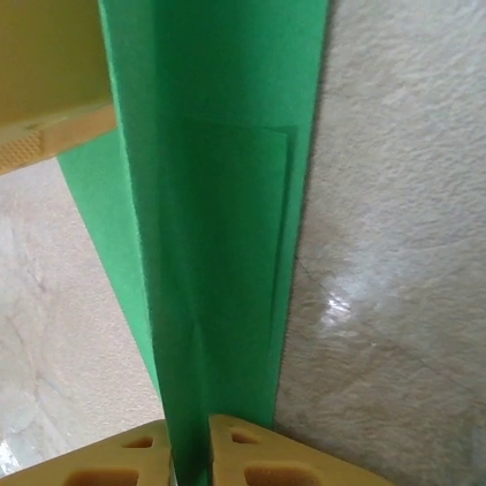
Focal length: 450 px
how do i move the hand so it points straight at the green paper sheet near x=189, y=195, left/right and up/down
Use cm. No need to be exact. -> 0 left, 5 up
